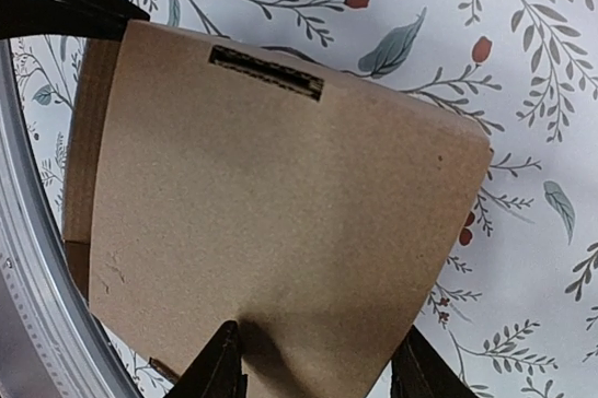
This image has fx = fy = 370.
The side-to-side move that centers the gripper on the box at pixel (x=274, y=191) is 9 millimetres to the left.
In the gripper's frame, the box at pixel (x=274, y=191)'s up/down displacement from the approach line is 43 millimetres up.
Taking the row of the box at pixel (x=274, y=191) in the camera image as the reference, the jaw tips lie below it.
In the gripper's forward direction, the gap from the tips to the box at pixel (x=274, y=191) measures 8 millimetres.
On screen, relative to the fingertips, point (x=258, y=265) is higher.
